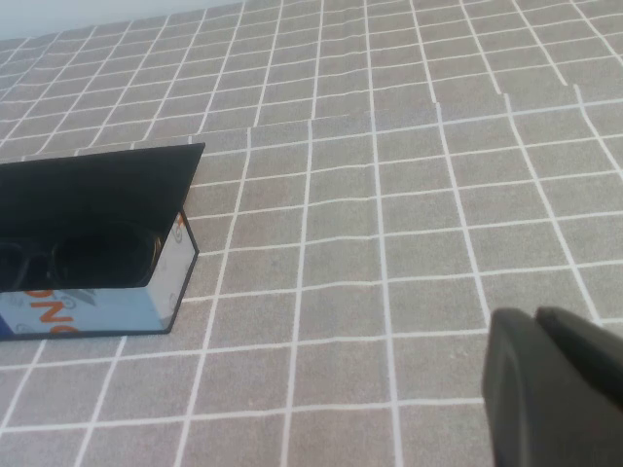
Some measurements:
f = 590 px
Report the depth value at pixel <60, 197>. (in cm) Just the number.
38.1

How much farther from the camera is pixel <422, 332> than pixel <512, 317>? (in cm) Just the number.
19.2

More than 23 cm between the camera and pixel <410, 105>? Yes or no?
Yes

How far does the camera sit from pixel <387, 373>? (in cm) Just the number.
28.7

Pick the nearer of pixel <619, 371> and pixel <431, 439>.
pixel <619, 371>

